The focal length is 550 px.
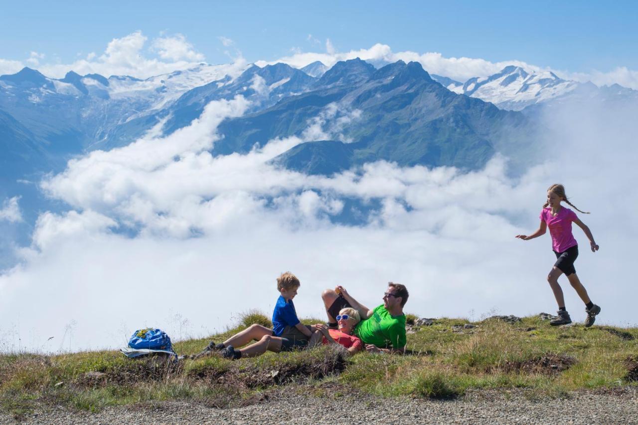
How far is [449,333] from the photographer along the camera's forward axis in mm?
13656

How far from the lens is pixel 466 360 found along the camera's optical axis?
368 inches

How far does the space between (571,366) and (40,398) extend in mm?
8430

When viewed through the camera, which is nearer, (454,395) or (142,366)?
(454,395)

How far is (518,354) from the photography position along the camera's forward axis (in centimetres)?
932

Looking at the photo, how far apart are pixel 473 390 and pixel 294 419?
2.69 meters

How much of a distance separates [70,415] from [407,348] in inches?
259

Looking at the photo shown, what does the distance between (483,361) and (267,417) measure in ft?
13.3

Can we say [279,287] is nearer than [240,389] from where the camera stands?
No

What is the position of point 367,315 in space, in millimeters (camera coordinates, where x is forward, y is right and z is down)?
(12047, 1060, 2257)

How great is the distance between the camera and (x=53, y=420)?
7246mm

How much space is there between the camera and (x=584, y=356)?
9.87 meters

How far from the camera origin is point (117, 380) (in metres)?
9.02

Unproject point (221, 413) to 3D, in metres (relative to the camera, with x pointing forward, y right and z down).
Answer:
(7.37, -1.31, 2.70)

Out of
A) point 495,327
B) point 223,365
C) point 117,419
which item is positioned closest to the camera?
point 117,419

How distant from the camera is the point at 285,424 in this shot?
6.84 metres

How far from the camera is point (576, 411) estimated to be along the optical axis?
7023mm

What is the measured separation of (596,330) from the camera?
13133 millimetres

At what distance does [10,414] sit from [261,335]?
493cm

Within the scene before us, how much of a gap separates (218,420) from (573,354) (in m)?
6.78

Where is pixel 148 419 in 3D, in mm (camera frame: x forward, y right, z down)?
(7180, -2235, 2719)

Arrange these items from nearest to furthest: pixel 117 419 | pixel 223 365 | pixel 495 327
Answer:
pixel 117 419 → pixel 223 365 → pixel 495 327

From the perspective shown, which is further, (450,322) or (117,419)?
(450,322)
